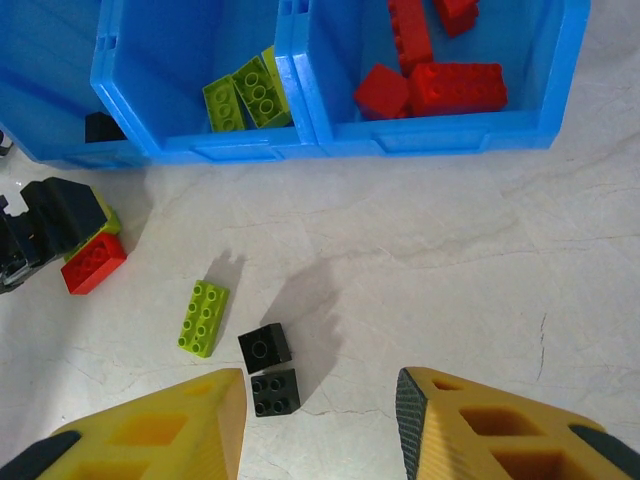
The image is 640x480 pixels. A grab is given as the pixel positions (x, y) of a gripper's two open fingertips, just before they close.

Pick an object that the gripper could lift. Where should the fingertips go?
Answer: [[182, 308], [229, 327]]

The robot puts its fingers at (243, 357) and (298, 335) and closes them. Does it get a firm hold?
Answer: Yes

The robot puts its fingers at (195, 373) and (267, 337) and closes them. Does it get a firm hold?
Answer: No

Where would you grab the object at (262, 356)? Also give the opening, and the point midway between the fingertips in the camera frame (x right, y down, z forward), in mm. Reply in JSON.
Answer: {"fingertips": [[232, 364], [311, 326]], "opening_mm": 79, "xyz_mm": [-37, 87, 327]}

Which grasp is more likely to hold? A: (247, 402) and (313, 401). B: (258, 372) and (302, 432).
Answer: A

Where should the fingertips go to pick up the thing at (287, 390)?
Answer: [[249, 393], [309, 387]]

